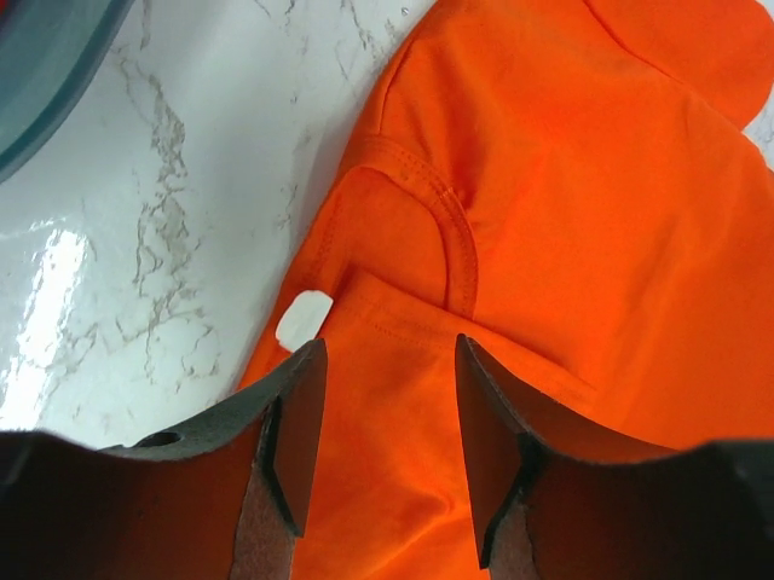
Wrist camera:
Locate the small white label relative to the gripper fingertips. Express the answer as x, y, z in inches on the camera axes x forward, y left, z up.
(1.8, 1.4, 0.3)
